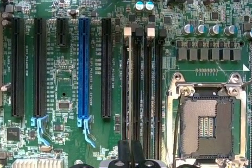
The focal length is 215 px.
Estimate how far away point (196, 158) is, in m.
0.200
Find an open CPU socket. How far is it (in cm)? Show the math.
Position in the image: (208, 121)
Edge pixels: (166, 123), (246, 123)
Span in the image = 246 - 166 = 80 px
Actual span ≈ 7.8 cm
Depth = focal length · actual span / span in the image = 215 · 7.8 / 80 = 21.0 cm
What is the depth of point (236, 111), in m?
0.204
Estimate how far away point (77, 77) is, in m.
0.201
